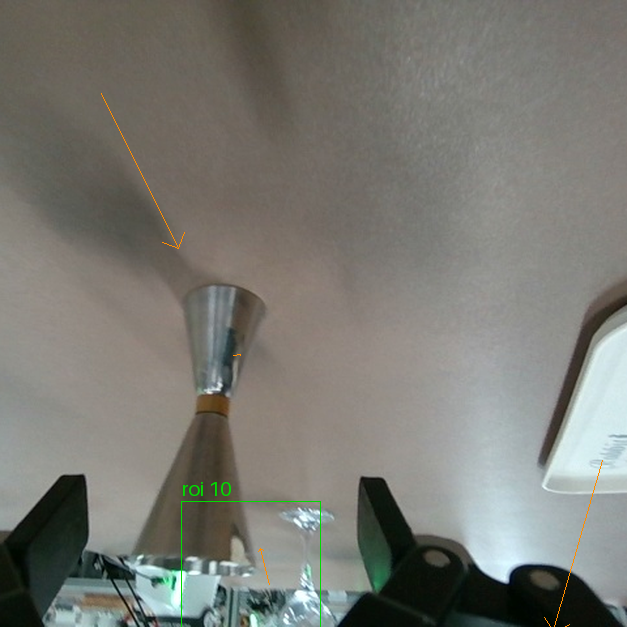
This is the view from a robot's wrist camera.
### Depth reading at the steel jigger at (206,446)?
Approximately 19.7 centimeters

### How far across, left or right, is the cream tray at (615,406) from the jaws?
Right by 23.3 centimeters

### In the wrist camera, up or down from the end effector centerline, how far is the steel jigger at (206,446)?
Up by 1.0 centimeters

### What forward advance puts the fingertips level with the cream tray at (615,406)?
Approximately 14.5 centimeters

